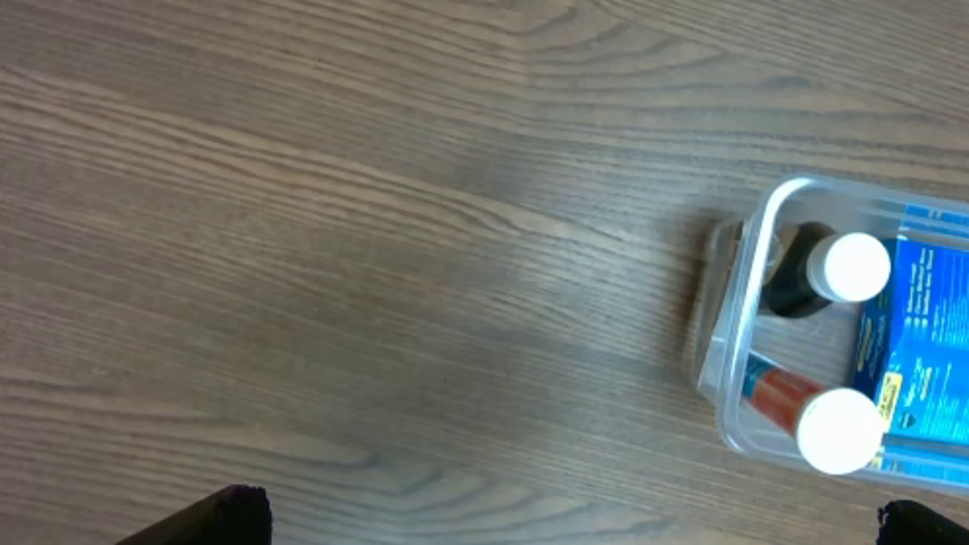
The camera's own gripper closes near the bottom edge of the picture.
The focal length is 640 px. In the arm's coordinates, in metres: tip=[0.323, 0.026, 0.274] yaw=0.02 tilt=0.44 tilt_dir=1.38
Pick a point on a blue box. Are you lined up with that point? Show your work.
Blue box: pixel (940, 319)
Spot straight below the gripper: (523, 342)
Gap right in the image: about 0.232 m
Gap up in the image: about 0.016 m
Image right, in the arm's axes = (cos(yaw), sin(yaw)) = (cos(0.02), sin(0.02)) = (1.000, 0.020)
Image up, in the arm's axes = (-sin(yaw), cos(yaw)) = (-0.020, 1.000)
Move = gap right * image right + gap up * image up = 0.232 * (1.000, 0.020) + 0.016 * (-0.020, 1.000) = (0.232, 0.021) m
Goal = tip + move = (0.323, 0.026) + (0.232, 0.021) = (0.555, 0.047) m
Length of the move = sqrt(0.232^2 + 0.021^2) = 0.233 m
Lined up (within 0.02 m)? 0.233 >= 0.02, so no
